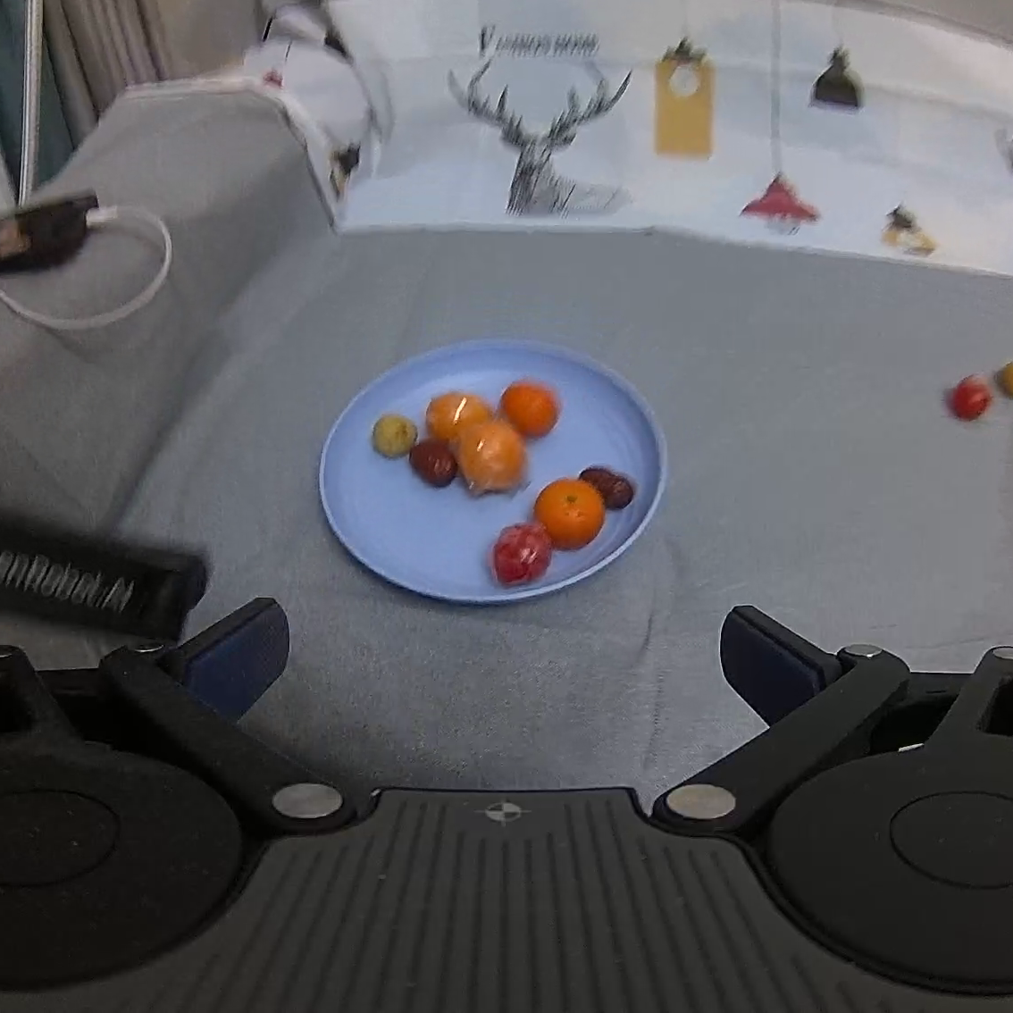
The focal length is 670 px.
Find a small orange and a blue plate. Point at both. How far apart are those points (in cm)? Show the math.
Small orange: at (568, 506), depth ≈ 34.8 cm
Blue plate: at (424, 539), depth ≈ 36.9 cm
Difference across the image ≈ 8.1 cm
Depth difference = 36.9 - 34.8 = 2.1 cm
Straight-line distance = sqrt(difference across the image^2 + depth difference^2) = sqrt(8.1^2 + 2.1^2) = 8.4 cm
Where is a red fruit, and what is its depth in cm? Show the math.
Position in the image: (523, 547)
Opposite edges: (490, 559), (552, 547)
Span in the image = sqrt((552 - 490)^2 + (559 - 547)^2) = 63 px
Physical span ≈ 3.2 cm
Distance = focal length * physical span / span in the image = 670 * 3.2 / 63 = 34.0 cm
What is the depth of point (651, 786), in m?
0.27
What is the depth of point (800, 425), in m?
0.41
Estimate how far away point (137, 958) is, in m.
0.03
